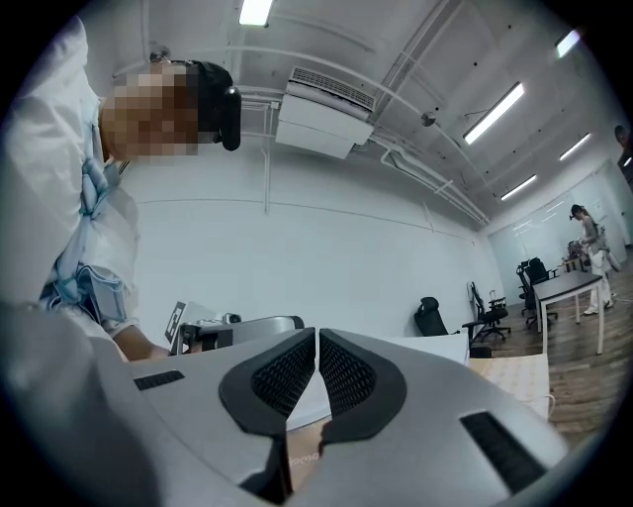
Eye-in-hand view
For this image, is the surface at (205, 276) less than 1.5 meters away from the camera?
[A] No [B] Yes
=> [B] Yes
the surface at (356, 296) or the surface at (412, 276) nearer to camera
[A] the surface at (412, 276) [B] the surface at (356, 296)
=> [B] the surface at (356, 296)
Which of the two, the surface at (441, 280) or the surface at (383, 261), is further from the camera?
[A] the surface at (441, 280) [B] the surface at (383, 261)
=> [A] the surface at (441, 280)
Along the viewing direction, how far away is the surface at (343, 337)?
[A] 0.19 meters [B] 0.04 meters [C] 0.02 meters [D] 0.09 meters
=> [D] 0.09 meters
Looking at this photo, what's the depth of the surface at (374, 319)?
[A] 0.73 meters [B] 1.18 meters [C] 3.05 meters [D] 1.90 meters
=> [B] 1.18 meters
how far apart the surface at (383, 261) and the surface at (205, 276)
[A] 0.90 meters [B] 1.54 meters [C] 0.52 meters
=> [B] 1.54 meters
